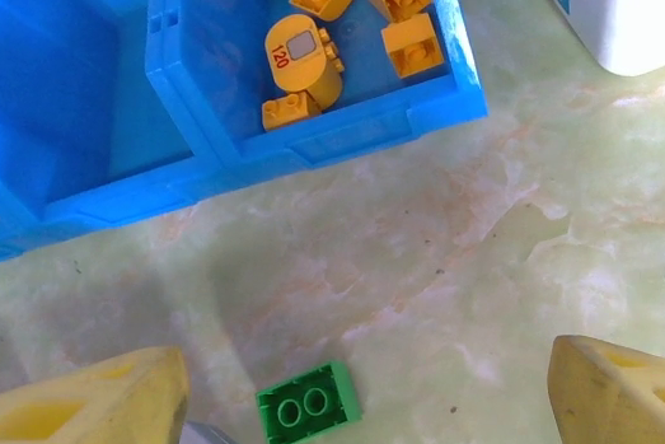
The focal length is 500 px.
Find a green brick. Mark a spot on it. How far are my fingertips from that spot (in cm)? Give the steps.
Where the fingertips would meet: at (367, 365), depth ≈ 9.3 cm
Green brick: at (310, 405), depth ≈ 26.1 cm
Ahead = object depth − fingertip depth = 26.1 − 9.3 = 16.8 cm
Right of the fingertips ≈ -2.7 cm
Down from the fingertips ≈ 8.7 cm
Distance = √(ahead² + right² + down²) = √(16.8² + (-2.7)² + 8.7²) = 19.1 cm
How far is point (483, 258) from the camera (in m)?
0.28
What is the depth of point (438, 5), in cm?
22.9
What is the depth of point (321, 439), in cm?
27.1
